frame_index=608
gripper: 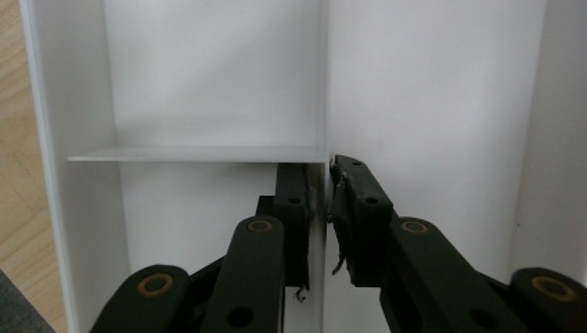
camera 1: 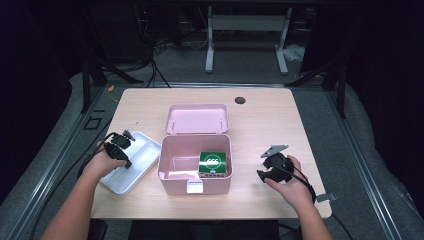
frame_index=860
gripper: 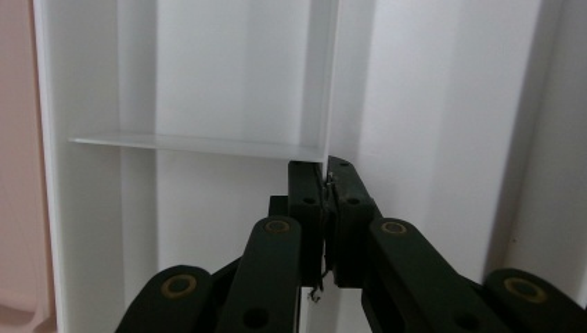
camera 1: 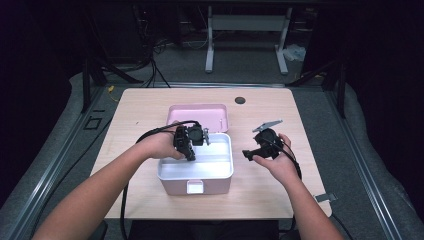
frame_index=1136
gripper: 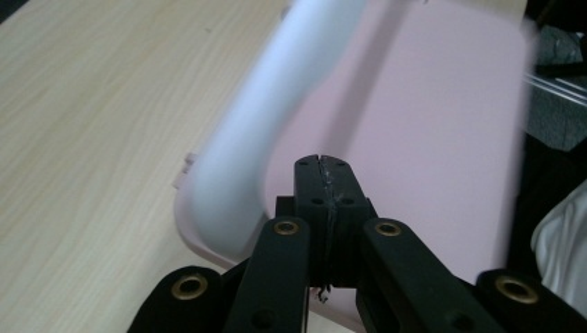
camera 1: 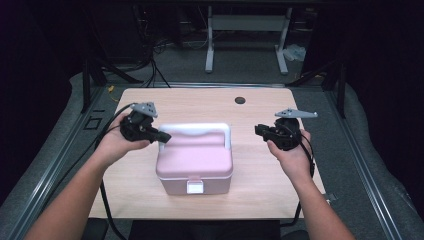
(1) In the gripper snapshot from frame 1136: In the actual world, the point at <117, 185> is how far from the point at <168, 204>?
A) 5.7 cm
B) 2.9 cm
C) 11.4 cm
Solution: A) 5.7 cm
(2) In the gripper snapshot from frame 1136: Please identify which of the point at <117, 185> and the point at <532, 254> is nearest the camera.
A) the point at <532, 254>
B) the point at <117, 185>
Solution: B) the point at <117, 185>
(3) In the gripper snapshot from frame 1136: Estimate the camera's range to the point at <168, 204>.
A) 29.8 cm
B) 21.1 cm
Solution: A) 29.8 cm
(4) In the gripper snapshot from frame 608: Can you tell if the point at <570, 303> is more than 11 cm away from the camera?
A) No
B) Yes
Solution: A) No
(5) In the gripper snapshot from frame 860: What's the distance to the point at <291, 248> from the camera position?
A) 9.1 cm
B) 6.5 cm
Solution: B) 6.5 cm
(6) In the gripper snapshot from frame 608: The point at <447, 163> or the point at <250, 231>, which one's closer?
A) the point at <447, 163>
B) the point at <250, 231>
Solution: B) the point at <250, 231>
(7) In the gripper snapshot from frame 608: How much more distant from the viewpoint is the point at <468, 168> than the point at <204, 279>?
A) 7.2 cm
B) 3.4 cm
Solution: A) 7.2 cm
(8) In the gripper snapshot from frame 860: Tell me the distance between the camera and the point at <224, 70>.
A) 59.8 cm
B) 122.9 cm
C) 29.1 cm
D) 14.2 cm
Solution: D) 14.2 cm
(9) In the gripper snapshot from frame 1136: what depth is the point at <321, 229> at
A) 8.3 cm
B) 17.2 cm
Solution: A) 8.3 cm
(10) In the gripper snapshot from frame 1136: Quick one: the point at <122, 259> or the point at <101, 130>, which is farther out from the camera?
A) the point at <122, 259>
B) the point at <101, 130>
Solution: B) the point at <101, 130>
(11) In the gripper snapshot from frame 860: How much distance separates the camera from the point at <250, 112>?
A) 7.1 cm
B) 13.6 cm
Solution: B) 13.6 cm
